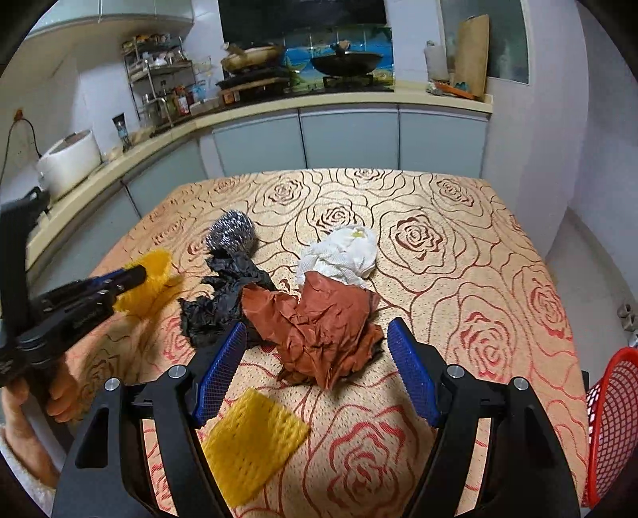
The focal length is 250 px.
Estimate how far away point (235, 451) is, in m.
0.106
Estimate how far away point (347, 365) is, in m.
0.123
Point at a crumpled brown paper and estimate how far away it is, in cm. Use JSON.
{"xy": [323, 331], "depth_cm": 12.1}
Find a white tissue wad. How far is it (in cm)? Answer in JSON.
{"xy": [343, 255], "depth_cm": 19.3}
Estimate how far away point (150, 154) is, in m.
0.585
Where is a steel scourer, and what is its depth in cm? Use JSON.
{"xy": [231, 235], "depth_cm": 23.3}
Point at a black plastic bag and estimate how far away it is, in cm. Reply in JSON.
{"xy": [223, 299], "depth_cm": 15.1}
